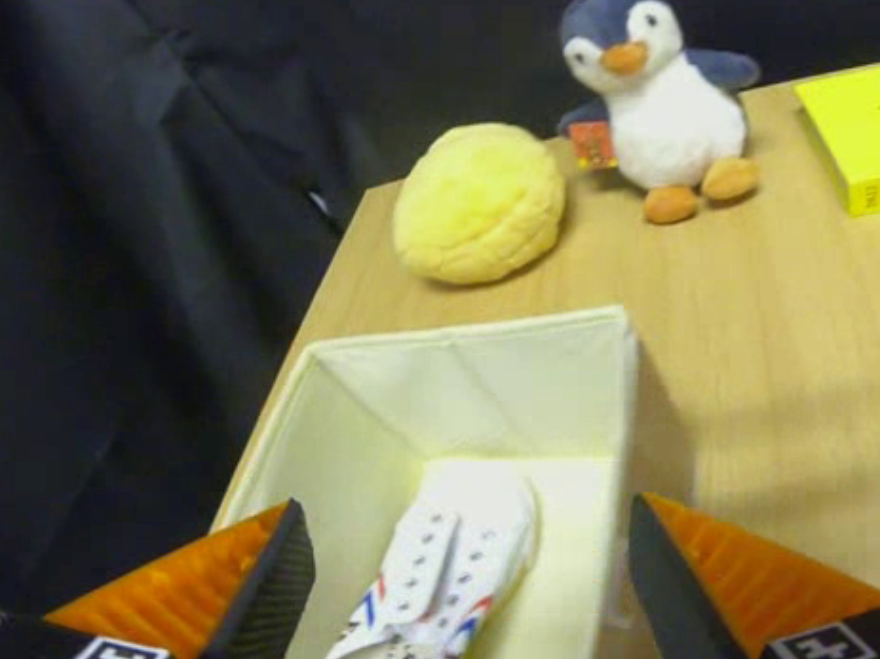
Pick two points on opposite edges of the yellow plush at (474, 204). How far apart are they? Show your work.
True size ~ 14.7 cm
Edge pixels: (396, 204), (563, 204)
Apparent size = 563 - 396 = 167 px
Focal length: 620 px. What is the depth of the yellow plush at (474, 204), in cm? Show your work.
Distance = focal length * true size / apparent size = 620 * 14.7 / 167 = 54.6 cm
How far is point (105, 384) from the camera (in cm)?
80.0
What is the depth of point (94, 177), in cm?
85.9
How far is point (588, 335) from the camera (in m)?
0.29
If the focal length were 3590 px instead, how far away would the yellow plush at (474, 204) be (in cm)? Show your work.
Distance = focal length * true size / apparent size = 3590 * 14.7 / 167 = 316.0 cm
